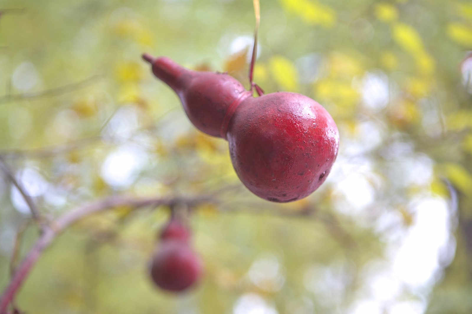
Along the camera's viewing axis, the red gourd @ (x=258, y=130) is 34 centimetres out.
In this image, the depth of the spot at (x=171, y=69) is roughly 39 centimetres.
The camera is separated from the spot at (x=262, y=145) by 34 centimetres.
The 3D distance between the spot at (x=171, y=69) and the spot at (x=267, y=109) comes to 9 centimetres.
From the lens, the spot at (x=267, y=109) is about 35 centimetres away.
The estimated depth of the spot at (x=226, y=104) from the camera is 36 centimetres.
